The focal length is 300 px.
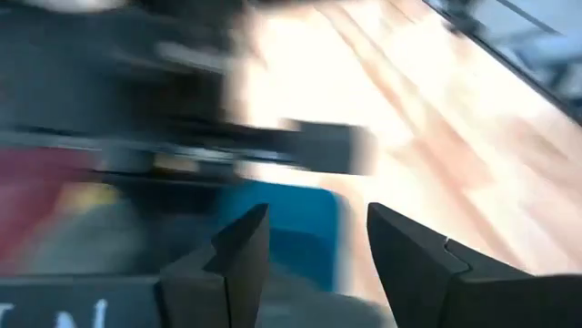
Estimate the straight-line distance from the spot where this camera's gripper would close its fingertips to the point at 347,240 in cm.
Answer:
17.9

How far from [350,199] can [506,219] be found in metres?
0.157

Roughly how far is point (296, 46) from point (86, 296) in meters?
0.472

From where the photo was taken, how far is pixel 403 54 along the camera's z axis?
17.64 inches

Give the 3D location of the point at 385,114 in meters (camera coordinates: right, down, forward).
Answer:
(0.116, -0.067, 0.374)

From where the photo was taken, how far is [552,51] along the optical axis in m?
0.447

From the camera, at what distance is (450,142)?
348 millimetres

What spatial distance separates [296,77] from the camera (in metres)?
0.415

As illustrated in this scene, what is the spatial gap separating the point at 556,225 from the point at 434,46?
0.306 metres

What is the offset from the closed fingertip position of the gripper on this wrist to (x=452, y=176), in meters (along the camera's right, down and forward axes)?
(0.164, -0.009, 0.211)

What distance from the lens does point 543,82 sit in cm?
40.9

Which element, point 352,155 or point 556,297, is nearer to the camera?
point 556,297

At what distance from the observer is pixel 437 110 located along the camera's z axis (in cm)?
37.7

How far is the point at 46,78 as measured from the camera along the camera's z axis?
8.3cm

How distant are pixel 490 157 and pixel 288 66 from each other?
28.6 cm

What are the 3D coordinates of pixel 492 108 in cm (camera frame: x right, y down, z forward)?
(26.0, -7.6, 38.1)

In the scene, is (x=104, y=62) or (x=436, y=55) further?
(x=436, y=55)

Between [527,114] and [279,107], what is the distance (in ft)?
1.052

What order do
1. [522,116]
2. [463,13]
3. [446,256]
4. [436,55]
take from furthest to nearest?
[463,13] > [436,55] > [522,116] > [446,256]

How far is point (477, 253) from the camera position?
68mm

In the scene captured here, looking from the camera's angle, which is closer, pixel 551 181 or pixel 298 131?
pixel 298 131

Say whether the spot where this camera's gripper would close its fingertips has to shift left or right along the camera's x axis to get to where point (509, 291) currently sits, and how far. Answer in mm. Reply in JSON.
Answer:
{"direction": "right", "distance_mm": 24}

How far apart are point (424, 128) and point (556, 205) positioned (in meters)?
0.154

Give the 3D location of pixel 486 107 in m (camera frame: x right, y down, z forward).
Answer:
(0.252, -0.077, 0.382)

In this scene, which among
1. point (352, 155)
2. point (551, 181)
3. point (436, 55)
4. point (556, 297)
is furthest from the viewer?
point (436, 55)

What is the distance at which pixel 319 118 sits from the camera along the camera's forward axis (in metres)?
0.368

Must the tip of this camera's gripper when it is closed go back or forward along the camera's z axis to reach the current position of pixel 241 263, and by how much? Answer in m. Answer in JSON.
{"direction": "back", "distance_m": 0.042}
